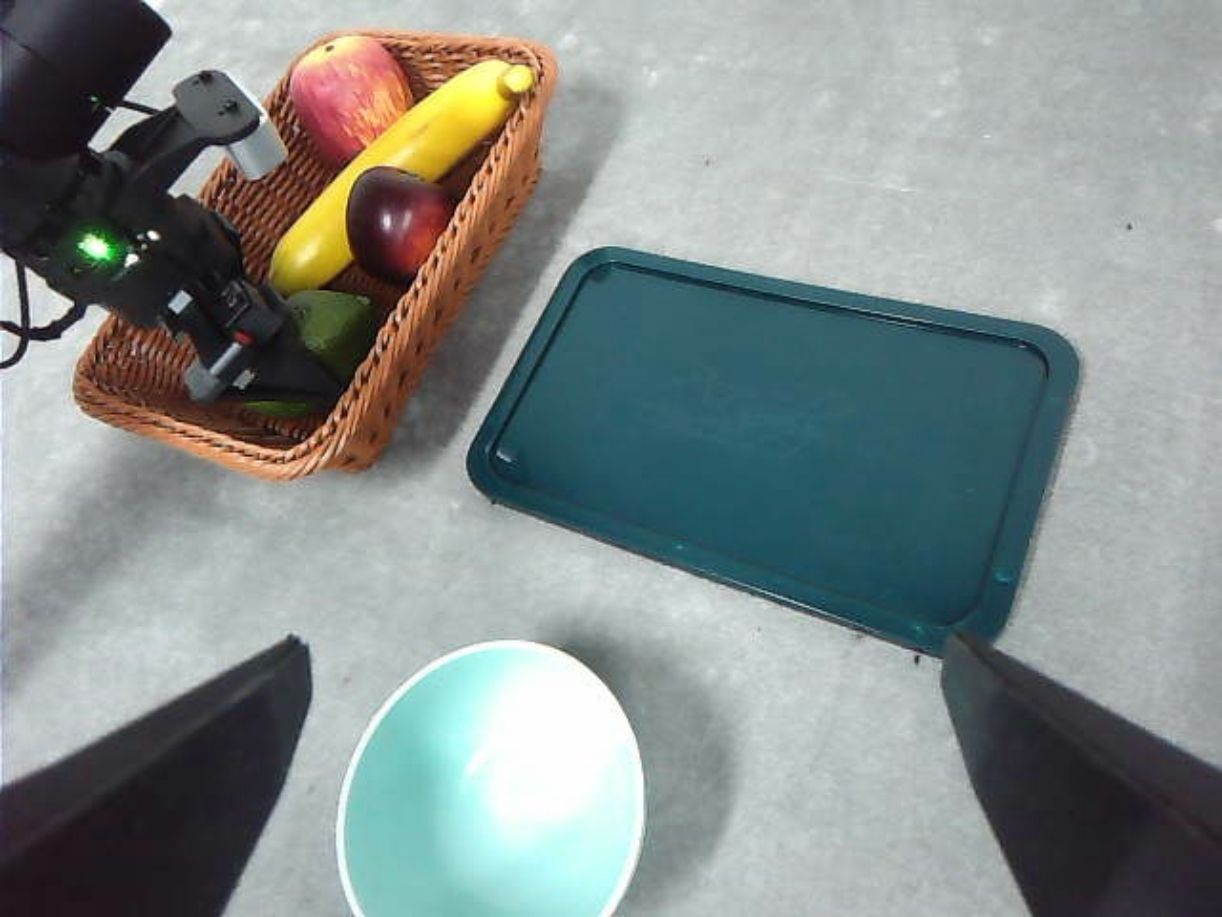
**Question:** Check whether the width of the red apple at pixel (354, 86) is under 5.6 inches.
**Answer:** Yes

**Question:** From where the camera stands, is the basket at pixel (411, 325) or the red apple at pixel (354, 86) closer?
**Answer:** Closer: the basket

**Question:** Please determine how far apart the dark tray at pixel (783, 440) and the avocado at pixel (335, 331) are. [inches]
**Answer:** It comes to 9.3 inches.

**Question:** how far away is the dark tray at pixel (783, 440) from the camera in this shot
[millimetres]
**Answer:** Roughly 412 millimetres.

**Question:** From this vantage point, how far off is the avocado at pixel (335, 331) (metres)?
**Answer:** Close to 0.449 metres.

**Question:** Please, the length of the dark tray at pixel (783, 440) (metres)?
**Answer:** Maybe 0.268 metres.

